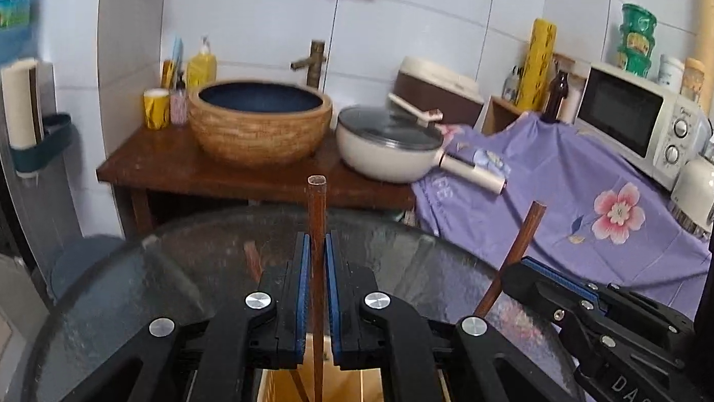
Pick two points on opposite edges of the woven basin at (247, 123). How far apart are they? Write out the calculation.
Physical size: about 33.9 cm
Edge pixels: (189, 121), (327, 126)
Apparent size = sqrt((327 - 189)^2 + (126 - 121)^2) = 138 px
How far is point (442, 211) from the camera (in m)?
0.731
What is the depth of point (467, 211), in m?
0.711
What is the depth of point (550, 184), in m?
0.722
